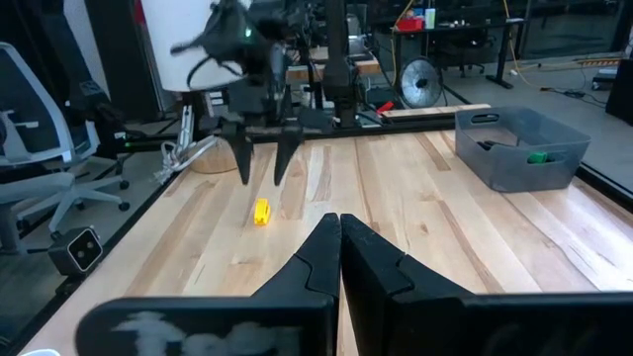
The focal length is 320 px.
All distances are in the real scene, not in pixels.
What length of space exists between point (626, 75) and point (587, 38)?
66.87 inches

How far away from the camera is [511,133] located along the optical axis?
658 millimetres

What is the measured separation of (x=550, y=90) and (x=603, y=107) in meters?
0.628

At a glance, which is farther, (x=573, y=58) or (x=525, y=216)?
(x=573, y=58)

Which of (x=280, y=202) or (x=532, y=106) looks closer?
(x=280, y=202)

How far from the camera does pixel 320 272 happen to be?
0.067m

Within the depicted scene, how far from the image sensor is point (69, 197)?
2166 mm

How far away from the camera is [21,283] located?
1.594 meters

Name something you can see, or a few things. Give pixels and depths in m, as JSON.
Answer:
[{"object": "remover", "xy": [259, 210], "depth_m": 0.486}]

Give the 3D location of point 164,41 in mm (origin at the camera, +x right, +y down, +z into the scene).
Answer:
(-260, -239, 555)

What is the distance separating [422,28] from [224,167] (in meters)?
3.361

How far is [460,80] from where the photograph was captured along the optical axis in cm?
408.2

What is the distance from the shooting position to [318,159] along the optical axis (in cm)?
67.8

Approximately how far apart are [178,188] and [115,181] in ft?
7.353

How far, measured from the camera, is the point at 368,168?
0.620m

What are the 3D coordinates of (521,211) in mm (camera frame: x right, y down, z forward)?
(298, 47, 457)

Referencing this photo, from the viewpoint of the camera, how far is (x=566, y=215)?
0.441 meters

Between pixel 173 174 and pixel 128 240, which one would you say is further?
pixel 173 174
